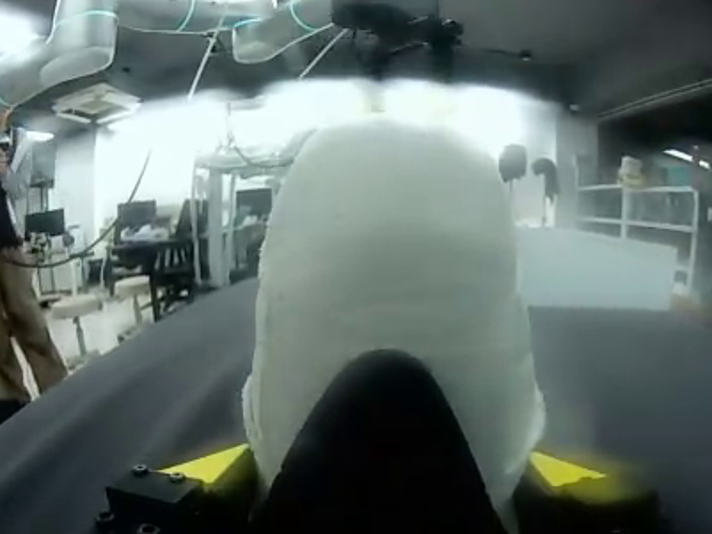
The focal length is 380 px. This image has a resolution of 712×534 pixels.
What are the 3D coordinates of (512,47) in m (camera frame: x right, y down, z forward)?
(1.866, -2.879, 3.871)

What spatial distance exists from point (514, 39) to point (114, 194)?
556.4 centimetres

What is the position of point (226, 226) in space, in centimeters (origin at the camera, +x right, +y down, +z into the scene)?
(-80.6, -26.9, 223.9)

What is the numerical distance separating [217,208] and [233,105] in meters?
2.879

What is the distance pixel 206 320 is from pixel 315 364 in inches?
11.93

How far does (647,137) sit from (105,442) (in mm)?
5549

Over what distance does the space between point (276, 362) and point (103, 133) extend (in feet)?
19.821

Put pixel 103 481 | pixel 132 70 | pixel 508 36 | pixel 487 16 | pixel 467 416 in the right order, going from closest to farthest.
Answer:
pixel 467 416 → pixel 103 481 → pixel 487 16 → pixel 508 36 → pixel 132 70

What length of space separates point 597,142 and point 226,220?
16.523 feet

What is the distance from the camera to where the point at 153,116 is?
438.5cm

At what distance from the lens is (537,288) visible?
0.414m

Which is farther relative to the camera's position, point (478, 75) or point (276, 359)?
point (478, 75)

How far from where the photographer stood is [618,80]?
338.6cm

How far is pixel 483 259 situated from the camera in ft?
0.310

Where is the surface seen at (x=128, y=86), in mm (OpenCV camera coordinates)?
(-3158, -2616, 4073)

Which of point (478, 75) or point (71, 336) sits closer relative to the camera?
point (71, 336)

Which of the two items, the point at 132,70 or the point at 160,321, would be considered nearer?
the point at 160,321

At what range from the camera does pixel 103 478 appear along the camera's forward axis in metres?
0.113

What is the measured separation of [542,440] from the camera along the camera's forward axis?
14.8 cm

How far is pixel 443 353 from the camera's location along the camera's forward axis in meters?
0.090

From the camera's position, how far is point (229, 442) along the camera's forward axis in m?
0.150

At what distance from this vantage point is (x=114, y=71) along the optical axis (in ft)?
12.375

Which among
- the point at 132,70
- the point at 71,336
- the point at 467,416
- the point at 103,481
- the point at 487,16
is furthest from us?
the point at 132,70
